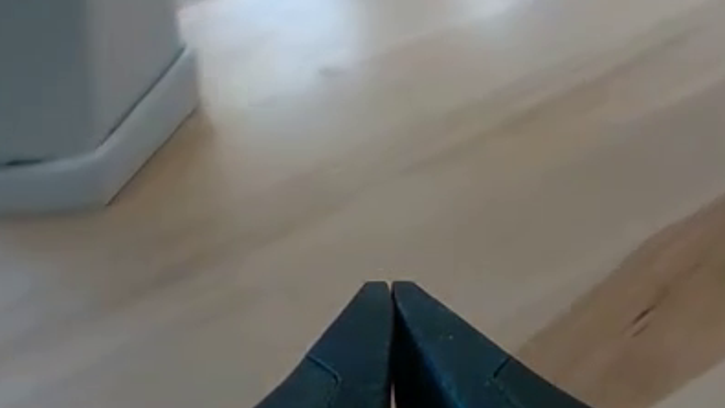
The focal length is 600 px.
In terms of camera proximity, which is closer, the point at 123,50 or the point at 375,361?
the point at 375,361

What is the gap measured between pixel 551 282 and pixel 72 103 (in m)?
0.17

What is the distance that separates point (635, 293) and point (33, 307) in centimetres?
20.5

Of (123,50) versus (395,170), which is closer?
(123,50)

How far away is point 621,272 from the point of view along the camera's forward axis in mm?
202

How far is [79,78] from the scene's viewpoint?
19.3cm

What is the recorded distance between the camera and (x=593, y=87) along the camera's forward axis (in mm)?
259

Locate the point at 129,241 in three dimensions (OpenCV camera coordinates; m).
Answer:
(-0.087, 0.014, 0.219)

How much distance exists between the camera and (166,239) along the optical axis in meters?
0.22

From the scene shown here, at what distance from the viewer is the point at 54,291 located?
0.21 m

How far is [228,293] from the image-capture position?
203mm

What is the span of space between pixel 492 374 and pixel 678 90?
0.23 metres

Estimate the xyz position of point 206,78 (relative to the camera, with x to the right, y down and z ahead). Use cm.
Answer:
(-7.3, -5.9, 27.6)

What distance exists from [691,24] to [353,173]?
17.9cm

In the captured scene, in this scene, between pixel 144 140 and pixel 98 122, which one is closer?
pixel 98 122

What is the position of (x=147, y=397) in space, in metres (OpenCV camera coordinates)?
(-0.067, 0.060, 0.181)

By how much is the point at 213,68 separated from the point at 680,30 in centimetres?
21.8

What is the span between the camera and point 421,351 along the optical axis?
0.257 feet

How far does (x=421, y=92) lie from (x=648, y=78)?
9.8 cm

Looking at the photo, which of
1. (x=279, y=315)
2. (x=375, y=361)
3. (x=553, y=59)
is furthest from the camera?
(x=553, y=59)

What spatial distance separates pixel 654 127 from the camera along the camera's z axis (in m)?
0.24

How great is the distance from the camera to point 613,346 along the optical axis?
0.610 ft

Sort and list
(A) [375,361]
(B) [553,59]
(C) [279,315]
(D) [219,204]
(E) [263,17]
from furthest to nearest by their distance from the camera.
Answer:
1. (E) [263,17]
2. (B) [553,59]
3. (D) [219,204]
4. (C) [279,315]
5. (A) [375,361]
